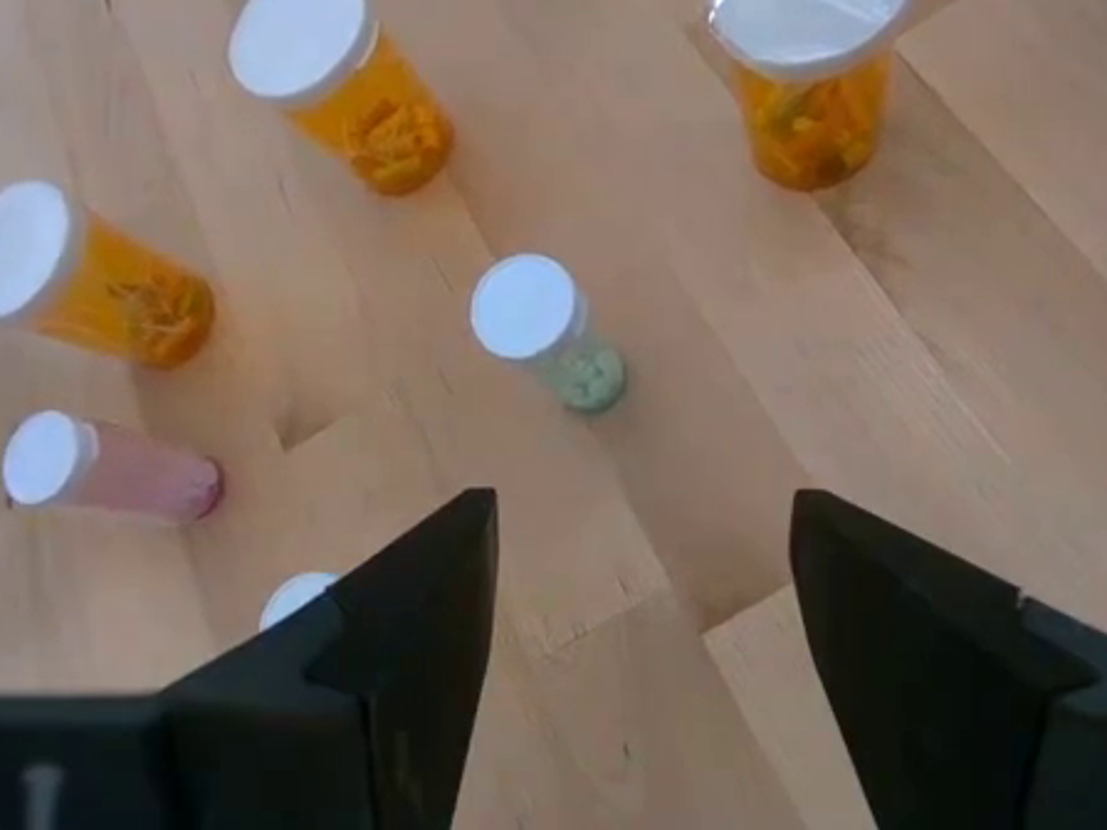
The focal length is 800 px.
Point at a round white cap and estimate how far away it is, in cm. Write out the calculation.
Position in the image: (50, 450)
Edge pixels: (30, 505), (65, 416)
Size in pixels = √((65 − 30)² + (505 − 416)²) = 96 px
Actual size ≈ 2.6 cm
Distance = focal length × actual size / size in pixels = 800 × 2.6 / 96 = 21.7 cm
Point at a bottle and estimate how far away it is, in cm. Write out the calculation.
Position in the image: (530, 302)
Edge pixels: (522, 366), (587, 302)
Size in pixels = √((587 − 522)² + (366 − 302)²) = 91 px
Actual size ≈ 2.1 cm
Distance = focal length × actual size / size in pixels = 800 × 2.1 / 91 = 18.5 cm
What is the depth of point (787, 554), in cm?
21.6
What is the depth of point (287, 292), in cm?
28.6
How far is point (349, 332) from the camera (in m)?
0.274
